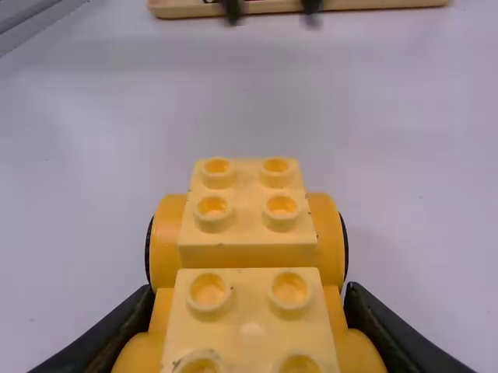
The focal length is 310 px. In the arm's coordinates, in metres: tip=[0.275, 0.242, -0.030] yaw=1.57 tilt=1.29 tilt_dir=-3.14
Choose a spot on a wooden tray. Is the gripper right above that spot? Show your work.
Wooden tray: pixel (201, 11)
Going straight down, the gripper lands at: (252, 301)
Gap right in the picture ≈ -0.057 m
Gap up in the picture ≈ 0.359 m
Picture right, in the arm's axes = (cos(yaw), sin(yaw)) = (cos(1.57), sin(1.57)) = (0.001, 1.000)
Picture up, in the arm's axes = (-sin(yaw), cos(yaw)) = (-1.000, 0.001)
Move = gap right · picture right + gap up · picture up = -0.057 · (0.001, 1.000) + 0.359 · (-1.000, 0.001) = (-0.359, -0.057) m
Target = tip + move = (0.275, 0.242) + (-0.359, -0.057) = (-0.084, 0.185) m
Distance to move = √((-0.359)² + (-0.057)²) = 0.363 m
Lined up (within 0.02 m)? 0.363 ≥ 0.02, so no
